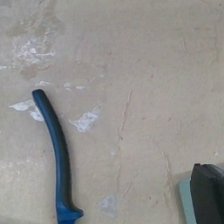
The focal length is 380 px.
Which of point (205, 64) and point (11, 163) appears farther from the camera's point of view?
point (205, 64)

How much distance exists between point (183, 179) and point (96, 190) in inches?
2.76

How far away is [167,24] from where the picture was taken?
32.4cm

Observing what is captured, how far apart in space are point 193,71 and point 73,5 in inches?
4.58

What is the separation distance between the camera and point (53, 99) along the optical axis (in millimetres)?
309

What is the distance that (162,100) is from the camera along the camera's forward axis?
31.5cm

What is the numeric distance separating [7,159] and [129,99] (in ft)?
0.362

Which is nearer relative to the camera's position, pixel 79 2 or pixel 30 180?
pixel 30 180

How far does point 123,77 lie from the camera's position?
31.5 centimetres

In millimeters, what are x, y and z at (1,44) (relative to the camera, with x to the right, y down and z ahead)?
(-93, -57, 313)

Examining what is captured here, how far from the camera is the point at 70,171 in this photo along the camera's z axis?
0.952ft

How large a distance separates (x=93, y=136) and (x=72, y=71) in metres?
0.057

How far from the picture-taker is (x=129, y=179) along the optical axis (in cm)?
30.5

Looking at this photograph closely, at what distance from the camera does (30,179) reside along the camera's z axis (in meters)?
0.299

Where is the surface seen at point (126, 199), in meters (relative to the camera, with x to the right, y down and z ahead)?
(0.012, 0.070, 0.302)

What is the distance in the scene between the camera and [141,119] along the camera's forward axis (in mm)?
312

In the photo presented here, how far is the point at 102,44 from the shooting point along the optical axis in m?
0.318

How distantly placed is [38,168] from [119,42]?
0.409ft

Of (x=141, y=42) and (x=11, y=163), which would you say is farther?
(x=141, y=42)

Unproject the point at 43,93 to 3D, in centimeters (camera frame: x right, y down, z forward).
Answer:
(-5.5, -1.5, 29.6)

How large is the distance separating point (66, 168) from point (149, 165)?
0.068 metres
